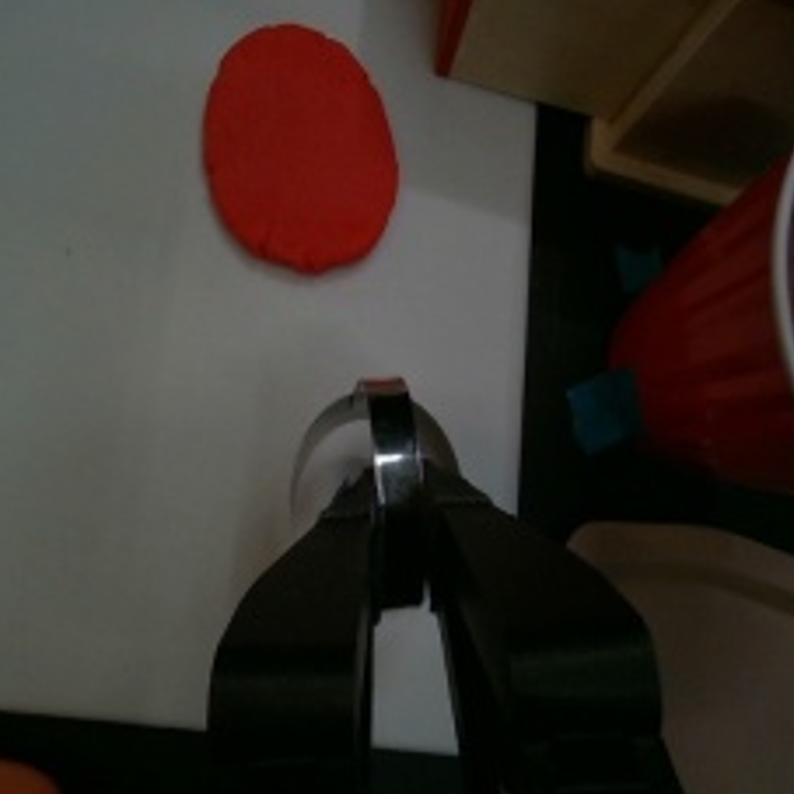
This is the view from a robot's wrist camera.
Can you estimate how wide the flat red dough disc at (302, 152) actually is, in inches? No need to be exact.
3 inches
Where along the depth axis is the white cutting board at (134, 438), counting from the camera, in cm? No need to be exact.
21 centimetres
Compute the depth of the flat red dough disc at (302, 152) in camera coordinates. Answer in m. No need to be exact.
0.22 metres
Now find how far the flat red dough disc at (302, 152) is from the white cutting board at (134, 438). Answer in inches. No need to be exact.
4 inches
